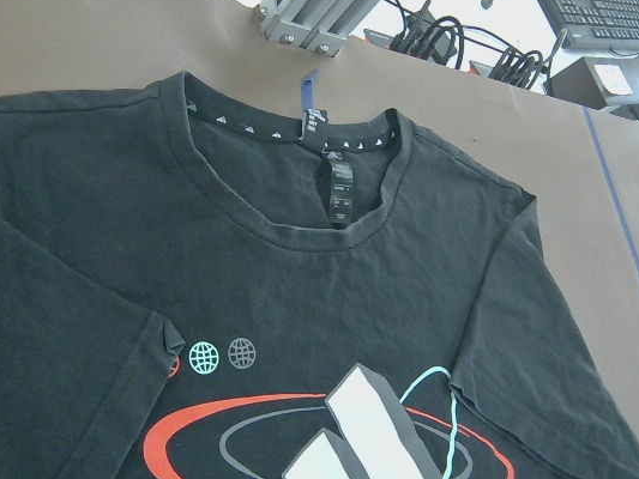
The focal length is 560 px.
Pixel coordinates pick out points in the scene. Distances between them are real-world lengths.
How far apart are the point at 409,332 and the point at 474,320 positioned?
0.203 feet

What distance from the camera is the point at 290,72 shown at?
16.58 inches

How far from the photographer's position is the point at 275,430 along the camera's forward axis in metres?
0.318

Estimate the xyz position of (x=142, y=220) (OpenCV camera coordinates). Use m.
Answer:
(-0.101, -0.011, 0.315)

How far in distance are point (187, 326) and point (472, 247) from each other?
25.3 cm

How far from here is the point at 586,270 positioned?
0.546m

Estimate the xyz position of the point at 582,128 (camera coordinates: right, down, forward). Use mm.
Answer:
(297, -126, 641)

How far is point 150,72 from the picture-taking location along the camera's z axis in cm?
35.7

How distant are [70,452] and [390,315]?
0.713 feet

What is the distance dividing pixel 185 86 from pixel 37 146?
10.1 cm

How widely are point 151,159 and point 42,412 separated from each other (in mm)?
151

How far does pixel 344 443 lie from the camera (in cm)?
33.9

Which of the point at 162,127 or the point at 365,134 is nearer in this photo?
the point at 162,127

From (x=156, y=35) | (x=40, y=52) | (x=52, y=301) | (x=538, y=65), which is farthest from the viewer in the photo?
(x=538, y=65)

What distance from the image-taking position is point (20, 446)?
0.246 metres

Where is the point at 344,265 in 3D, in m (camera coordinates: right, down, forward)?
(0.017, 0.018, 0.382)

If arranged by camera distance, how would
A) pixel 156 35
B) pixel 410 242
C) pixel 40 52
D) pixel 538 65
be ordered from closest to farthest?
1. pixel 40 52
2. pixel 156 35
3. pixel 410 242
4. pixel 538 65

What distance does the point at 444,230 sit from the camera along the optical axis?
0.450m

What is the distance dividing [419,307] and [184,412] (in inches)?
7.41

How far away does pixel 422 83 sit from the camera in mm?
508

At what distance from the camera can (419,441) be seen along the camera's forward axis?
36.8 centimetres

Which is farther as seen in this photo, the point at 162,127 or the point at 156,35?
the point at 156,35

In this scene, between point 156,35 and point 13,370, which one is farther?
point 156,35
